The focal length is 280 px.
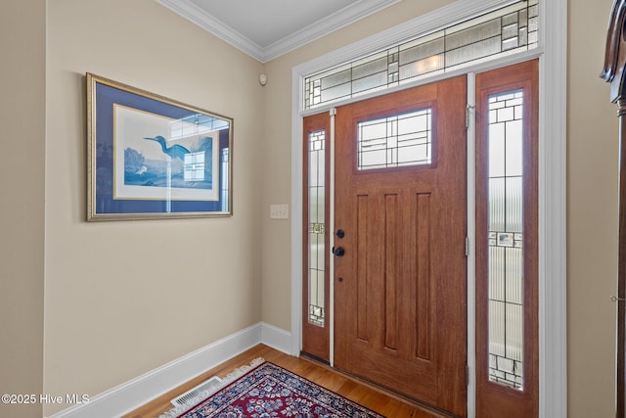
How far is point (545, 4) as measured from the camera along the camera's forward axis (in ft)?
4.67

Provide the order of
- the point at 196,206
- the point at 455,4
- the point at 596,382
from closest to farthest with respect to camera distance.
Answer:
the point at 596,382 < the point at 455,4 < the point at 196,206

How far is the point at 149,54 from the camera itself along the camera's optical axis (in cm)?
188

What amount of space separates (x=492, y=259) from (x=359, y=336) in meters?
1.08

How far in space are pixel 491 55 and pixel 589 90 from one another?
0.52 metres

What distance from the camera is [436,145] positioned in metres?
1.78

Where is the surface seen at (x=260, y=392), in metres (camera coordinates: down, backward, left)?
(1.28, -1.94, 0.37)

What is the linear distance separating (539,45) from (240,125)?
212 cm

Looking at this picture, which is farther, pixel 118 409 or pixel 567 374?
pixel 118 409

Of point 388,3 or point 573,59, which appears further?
point 388,3

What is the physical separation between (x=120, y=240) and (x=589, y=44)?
2.77m

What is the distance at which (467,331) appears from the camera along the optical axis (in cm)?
166

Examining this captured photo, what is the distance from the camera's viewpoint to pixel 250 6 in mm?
2066

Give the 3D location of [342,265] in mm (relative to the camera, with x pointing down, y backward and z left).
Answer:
(447, -2186, -235)

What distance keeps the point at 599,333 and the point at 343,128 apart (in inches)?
73.7

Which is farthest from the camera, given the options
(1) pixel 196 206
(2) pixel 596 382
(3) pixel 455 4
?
(1) pixel 196 206

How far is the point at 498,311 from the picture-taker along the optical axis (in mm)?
1584

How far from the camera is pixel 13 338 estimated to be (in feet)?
2.92

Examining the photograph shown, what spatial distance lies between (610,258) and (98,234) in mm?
2699

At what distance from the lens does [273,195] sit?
2.63 m

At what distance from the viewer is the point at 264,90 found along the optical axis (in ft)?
8.93

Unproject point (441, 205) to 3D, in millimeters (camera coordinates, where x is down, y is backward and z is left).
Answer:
(-25, -1753, -813)

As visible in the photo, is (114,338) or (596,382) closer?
(596,382)
